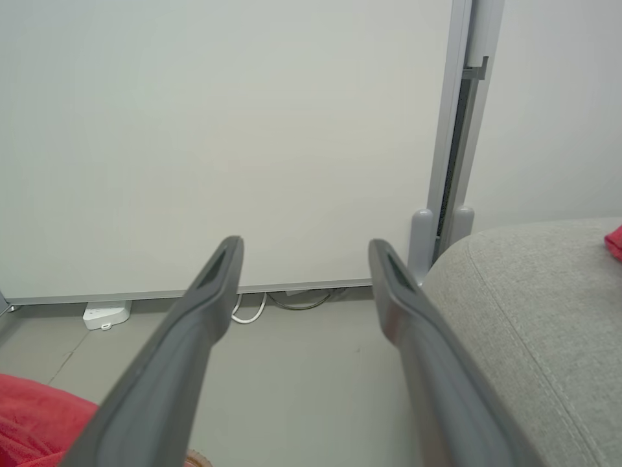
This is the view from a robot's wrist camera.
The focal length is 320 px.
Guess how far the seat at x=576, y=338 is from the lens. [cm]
20.9 cm

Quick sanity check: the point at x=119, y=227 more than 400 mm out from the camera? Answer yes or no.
yes

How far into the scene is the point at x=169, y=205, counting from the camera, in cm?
58.4 cm

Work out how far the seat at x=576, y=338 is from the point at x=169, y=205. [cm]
59.2 cm

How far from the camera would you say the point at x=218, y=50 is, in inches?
18.1 in

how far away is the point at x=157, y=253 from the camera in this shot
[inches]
25.0 in

